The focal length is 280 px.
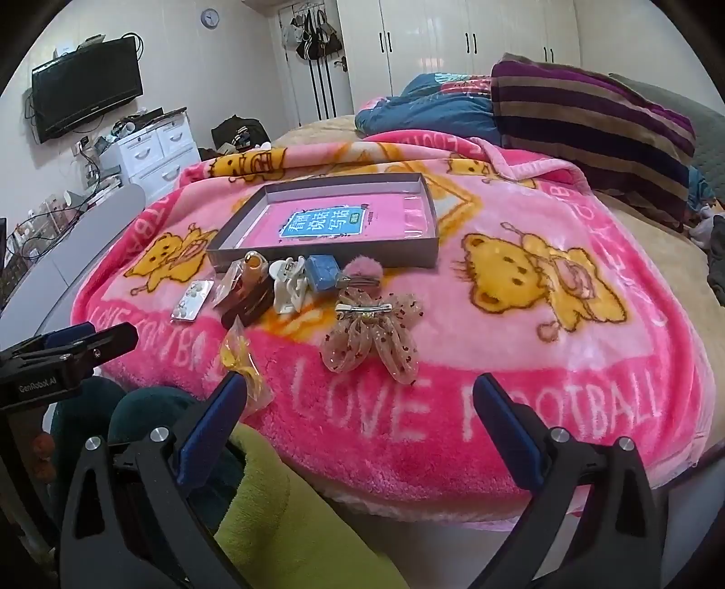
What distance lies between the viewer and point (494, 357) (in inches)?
8.46

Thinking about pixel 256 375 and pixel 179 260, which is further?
pixel 179 260

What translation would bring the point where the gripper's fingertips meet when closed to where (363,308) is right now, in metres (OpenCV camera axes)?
(0.001, -0.028, 0.105)

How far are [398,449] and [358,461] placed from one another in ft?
0.11

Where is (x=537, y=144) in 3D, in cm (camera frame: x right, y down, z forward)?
(41.8, -36.7, 48.4)

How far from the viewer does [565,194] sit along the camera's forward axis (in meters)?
0.43

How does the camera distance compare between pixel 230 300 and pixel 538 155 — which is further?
pixel 538 155

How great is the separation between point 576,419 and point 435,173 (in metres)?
0.52

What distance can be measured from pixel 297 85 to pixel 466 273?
11.640 ft

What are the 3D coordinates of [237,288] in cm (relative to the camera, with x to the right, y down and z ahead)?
(-12.4, -1.1, 26.1)

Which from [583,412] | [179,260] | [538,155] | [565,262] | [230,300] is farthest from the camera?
[538,155]

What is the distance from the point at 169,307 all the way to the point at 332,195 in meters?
0.34

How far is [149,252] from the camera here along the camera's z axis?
0.43 metres

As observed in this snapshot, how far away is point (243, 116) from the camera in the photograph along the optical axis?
83.26 inches

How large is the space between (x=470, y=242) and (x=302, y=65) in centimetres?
346.5

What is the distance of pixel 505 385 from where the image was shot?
19.7cm

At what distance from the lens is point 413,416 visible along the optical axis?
196mm

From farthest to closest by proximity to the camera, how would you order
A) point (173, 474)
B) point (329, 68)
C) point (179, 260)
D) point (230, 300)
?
point (329, 68), point (179, 260), point (230, 300), point (173, 474)

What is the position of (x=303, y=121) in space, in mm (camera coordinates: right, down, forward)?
(-730, -2246, 2946)

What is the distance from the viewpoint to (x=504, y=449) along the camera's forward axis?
0.08 meters

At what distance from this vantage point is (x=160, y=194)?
1134 millimetres

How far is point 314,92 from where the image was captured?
262.5 centimetres

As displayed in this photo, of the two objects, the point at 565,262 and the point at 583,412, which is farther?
the point at 565,262

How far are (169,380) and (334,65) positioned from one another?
3436mm

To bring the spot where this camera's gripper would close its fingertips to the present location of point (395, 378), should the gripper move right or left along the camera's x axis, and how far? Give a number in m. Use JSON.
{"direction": "right", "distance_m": 0.025}

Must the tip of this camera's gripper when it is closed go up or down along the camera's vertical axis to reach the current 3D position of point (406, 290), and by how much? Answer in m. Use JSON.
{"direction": "up", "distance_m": 0.046}

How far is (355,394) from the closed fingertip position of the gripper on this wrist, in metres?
0.10
